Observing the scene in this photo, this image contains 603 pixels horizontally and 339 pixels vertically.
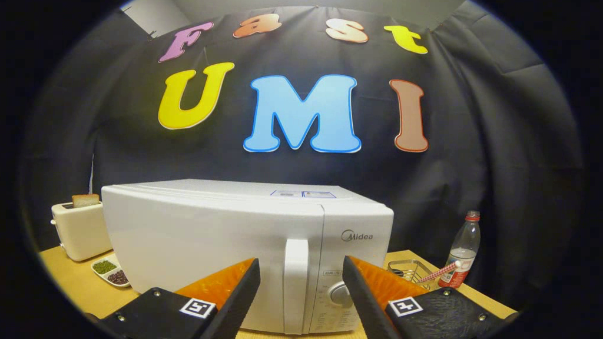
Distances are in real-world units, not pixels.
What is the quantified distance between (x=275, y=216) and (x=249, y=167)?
40.7 cm

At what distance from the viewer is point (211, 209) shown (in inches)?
6.45

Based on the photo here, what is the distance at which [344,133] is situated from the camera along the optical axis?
1.767 feet

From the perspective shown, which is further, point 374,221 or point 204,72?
point 204,72

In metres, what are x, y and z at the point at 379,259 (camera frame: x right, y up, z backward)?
(0.080, -0.104, -0.164)

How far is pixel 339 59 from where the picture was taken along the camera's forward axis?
576mm

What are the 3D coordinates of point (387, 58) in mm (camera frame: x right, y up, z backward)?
(335, 513, -585)

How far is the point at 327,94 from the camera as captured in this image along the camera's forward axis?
1.794 ft

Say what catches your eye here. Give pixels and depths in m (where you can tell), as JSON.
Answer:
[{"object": "white microwave", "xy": [215, 241], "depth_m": 0.162}, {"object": "round knob", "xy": [340, 295], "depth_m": 0.159}, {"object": "plastic bottle", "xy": [461, 251]}, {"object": "small dish", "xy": [110, 271]}, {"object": "wire rack", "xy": [408, 270]}, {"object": "cream toaster", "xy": [79, 229]}]

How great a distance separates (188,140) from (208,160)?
115 millimetres

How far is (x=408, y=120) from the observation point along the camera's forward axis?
1.832ft

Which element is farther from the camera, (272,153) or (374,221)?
(272,153)

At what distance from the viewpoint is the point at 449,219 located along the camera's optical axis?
0.523 m

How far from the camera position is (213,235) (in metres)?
0.162

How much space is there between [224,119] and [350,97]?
0.397 metres

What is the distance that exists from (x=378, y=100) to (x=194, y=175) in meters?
0.646

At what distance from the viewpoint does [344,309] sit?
0.164 m

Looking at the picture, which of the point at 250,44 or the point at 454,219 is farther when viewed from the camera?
the point at 250,44
